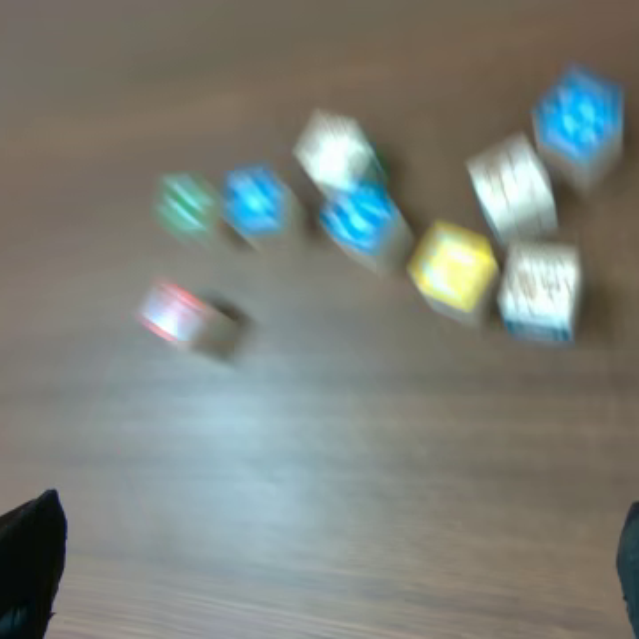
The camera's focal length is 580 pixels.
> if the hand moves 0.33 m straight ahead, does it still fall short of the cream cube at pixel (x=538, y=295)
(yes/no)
no
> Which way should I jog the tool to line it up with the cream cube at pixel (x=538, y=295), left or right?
right
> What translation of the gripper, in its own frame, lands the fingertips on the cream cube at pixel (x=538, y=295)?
0.087 m to the right / 0.027 m down / 0.169 m forward
